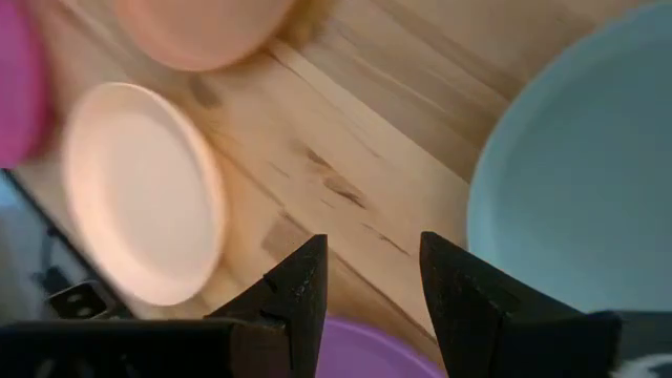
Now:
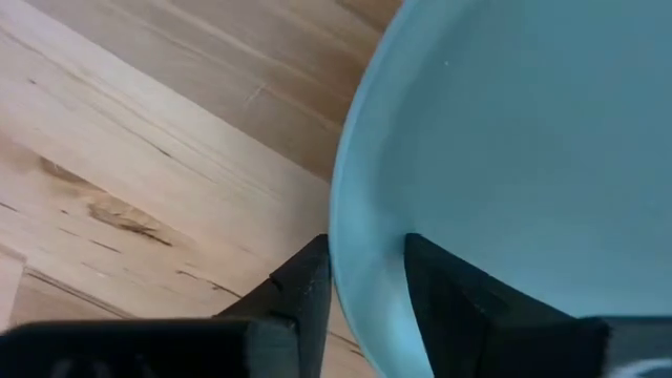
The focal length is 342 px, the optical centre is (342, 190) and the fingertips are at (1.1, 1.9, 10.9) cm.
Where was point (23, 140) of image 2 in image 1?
[304, 139]
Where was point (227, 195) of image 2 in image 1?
[406, 183]
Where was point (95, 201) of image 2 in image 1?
[329, 176]
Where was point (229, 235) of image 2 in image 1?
[400, 206]
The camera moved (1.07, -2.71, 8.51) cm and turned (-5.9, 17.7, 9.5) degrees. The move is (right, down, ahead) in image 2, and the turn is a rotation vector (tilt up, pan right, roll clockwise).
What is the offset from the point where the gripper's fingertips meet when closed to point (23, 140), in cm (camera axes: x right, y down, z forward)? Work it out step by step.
Same point in image 1: (304, 139)
Lens distortion: small
Without the rotation = (304, 139) rotated by (5.9, -17.7, -9.5) degrees = (175, 113)
Shift in x = 175 − 23 = 152 px
Pixels from centre = 175 − 342 = -167 px
Depth = (focal length × move right − pixels from centre × move ahead) ÷ shift = (342 × 1.07 − (-167) × 8.51) ÷ 152 = (365.94 − (-1421.17)) ÷ 152 = 1787.11 ÷ 152 = 11.8 cm
Right of the camera = (x − centre x) × depth ÷ focal length = (23 − 342) × 11.8 ÷ 342 = -11.0 cm
Down from the camera = (y − centre y) × depth ÷ focal length = (140 − 190) × 11.8 ÷ 342 = -1.7 cm
Offset = (right, down, depth) − fingertips = (-11.0, -1.7, 11.8) − (1.1, 1.9, 10.9) = (-12.1, -3.6, 0.9) cm
Between the fingers? no
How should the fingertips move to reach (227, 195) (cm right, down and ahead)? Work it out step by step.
Same point in image 1: (406, 183)
Lens distortion: small
Without the rotation = (406, 183) rotated by (5.9, -17.7, -9.5) degrees = (295, 146)
Shift in x = 295 − 227 = 68 px
Pixels from centre = 295 − 342 = -47 px
Depth = (focal length × move right − pixels from centre × move ahead) ÷ shift = (342 × 1.07 − (-47) × 8.51) ÷ 68 = (365.94 − (-399.97)) ÷ 68 = 765.91 ÷ 68 = 11.3 cm
Right of the camera = (x − centre x) × depth ÷ focal length = (227 − 342) × 11.3 ÷ 342 = -3.8 cm
Down from the camera = (y − centre y) × depth ÷ focal length = (195 − 190) × 11.3 ÷ 342 = 0.2 cm
Offset = (right, down, depth) − fingertips = (-3.8, 0.2, 11.3) − (1.1, 1.9, 10.9) = (-4.9, -1.7, 0.4) cm
Between the fingers? maybe
